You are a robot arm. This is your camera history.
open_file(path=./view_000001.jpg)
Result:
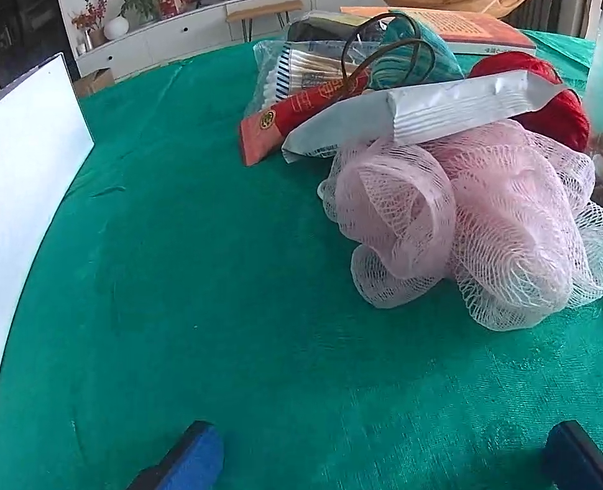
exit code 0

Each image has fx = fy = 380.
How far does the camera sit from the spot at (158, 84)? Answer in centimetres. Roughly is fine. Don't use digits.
forty-two centimetres

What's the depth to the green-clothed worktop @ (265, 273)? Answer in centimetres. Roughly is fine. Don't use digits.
sixteen centimetres

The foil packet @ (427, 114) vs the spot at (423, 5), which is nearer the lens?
the foil packet @ (427, 114)

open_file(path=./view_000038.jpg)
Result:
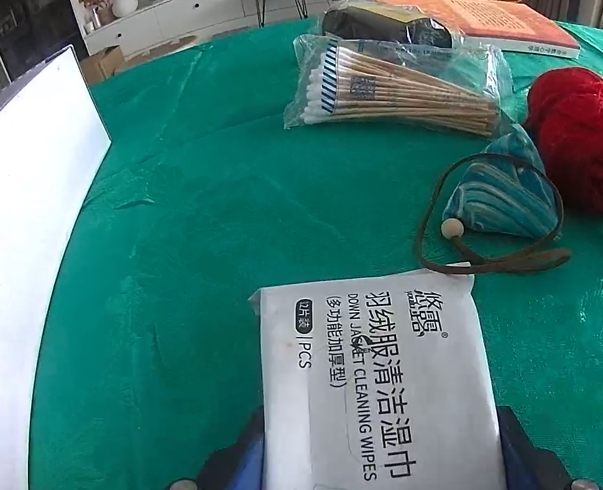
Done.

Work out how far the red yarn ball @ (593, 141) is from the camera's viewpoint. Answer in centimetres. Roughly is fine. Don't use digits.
thirteen centimetres

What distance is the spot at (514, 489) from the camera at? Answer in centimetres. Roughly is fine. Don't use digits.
seven centimetres

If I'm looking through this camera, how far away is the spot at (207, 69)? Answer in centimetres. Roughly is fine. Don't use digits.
thirty-seven centimetres

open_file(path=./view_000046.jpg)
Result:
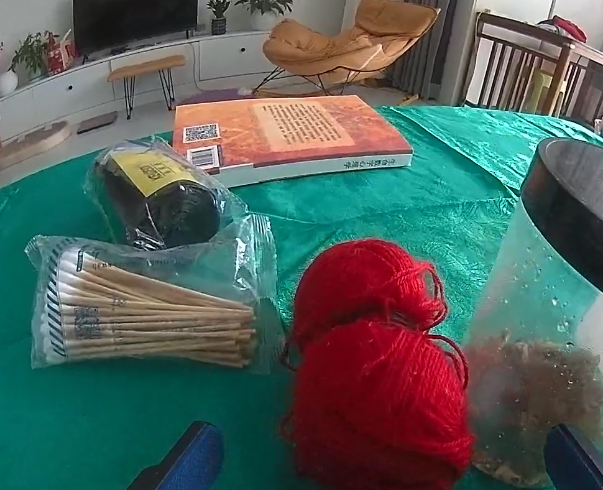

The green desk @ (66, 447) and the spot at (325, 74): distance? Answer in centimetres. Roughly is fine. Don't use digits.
one hundred eighty-five centimetres

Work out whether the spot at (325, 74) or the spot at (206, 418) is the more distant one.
the spot at (325, 74)

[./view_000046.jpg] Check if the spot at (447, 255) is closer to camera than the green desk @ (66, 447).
nope

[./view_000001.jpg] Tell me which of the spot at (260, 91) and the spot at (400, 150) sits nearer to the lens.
the spot at (400, 150)

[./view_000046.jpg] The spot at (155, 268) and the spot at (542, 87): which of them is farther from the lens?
the spot at (542, 87)

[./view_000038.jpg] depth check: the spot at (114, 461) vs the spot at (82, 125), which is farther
the spot at (82, 125)

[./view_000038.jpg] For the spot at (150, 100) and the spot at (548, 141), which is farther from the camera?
the spot at (150, 100)

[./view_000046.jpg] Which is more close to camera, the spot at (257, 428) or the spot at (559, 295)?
the spot at (559, 295)

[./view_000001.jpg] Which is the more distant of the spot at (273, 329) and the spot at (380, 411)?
the spot at (273, 329)

